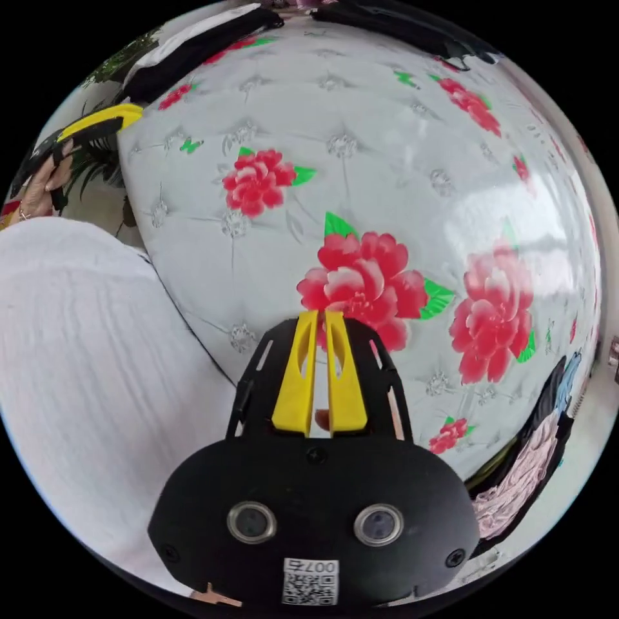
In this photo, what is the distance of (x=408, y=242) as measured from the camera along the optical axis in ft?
0.44

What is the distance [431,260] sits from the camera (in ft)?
0.45

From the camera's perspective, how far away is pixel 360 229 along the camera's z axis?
5.38 inches

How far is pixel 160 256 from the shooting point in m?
0.16

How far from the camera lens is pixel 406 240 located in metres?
0.13
